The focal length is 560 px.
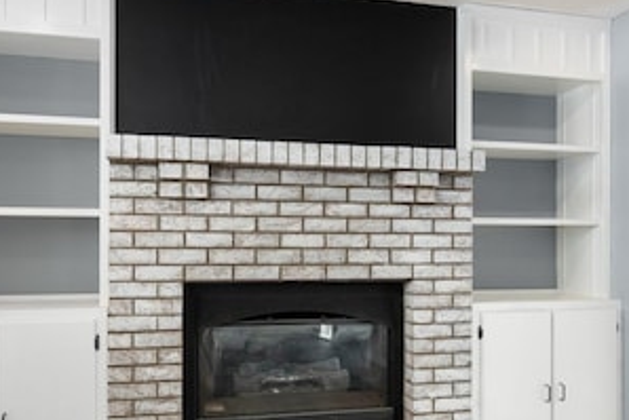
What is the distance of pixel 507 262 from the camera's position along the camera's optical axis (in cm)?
345

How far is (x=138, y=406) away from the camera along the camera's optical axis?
236 centimetres

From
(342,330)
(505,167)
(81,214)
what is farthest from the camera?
(505,167)

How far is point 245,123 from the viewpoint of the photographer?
263 cm

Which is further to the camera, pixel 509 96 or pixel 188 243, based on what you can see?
pixel 509 96

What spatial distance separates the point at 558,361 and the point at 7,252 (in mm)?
2859

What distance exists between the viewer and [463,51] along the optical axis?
3010 mm

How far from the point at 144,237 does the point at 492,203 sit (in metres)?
2.08

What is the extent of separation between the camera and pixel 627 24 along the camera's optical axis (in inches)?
126

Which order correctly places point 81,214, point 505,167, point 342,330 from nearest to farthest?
1. point 81,214
2. point 342,330
3. point 505,167

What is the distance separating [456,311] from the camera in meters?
2.84

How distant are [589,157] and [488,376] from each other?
1413 millimetres

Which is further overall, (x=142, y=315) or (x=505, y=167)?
(x=505, y=167)

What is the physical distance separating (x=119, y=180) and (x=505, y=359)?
2103 millimetres

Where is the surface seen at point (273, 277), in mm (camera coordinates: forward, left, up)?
(2605, 204, -328)

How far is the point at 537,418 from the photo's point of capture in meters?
2.91

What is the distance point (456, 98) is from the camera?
2989mm

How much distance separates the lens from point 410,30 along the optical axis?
9.64 ft

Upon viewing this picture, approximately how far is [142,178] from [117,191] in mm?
123

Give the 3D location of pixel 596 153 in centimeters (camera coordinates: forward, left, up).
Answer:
(327, -156, 30)

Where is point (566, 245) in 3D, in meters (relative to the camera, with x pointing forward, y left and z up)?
(3.50, -1.52, -0.24)

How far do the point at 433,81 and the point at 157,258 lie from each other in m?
1.64

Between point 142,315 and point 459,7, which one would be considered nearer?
point 142,315
